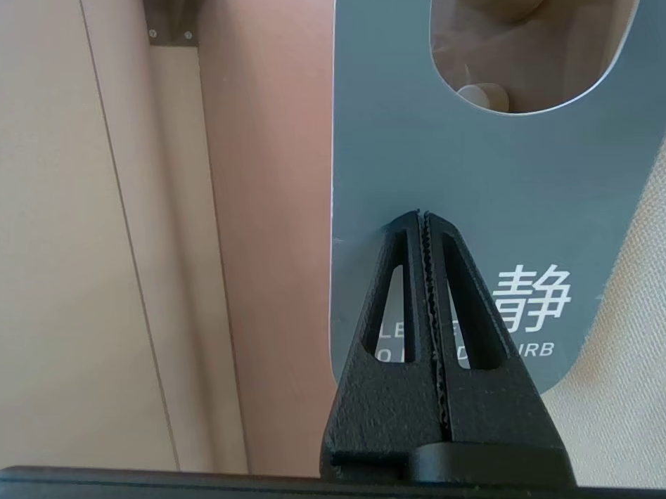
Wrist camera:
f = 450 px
Depth of pixel x=636, y=338 from the viewer?
Answer: ~6.6 inches.
How much distance separates the camera from pixel x=80, y=313?
Answer: ~18.4 inches.
I'd like the distance from the camera to pixel x=183, y=350.
Answer: ~21.8 inches.
What's the z-distance of pixel x=54, y=155 from the camera?
Answer: ~16.3 inches.
At what distance from the camera does pixel x=269, y=62 appear?
Answer: ~15.8 inches.
